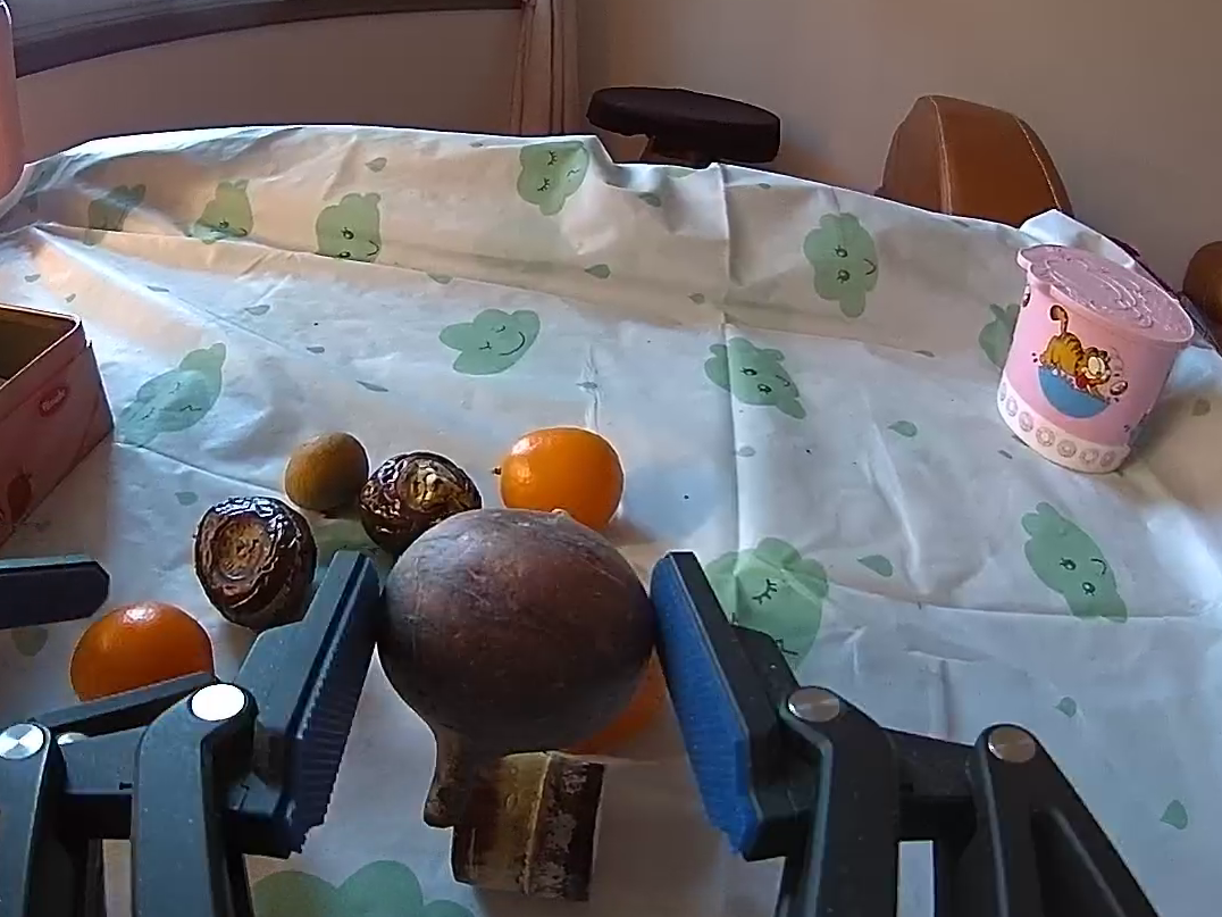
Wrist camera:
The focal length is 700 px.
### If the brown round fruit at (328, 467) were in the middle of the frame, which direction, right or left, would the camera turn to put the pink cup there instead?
right

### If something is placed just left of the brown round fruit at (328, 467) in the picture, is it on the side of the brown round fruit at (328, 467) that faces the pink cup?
no

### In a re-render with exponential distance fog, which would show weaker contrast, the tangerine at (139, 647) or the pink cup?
the pink cup

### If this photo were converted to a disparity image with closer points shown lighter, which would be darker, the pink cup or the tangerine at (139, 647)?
the pink cup

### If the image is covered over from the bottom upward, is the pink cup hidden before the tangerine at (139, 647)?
no

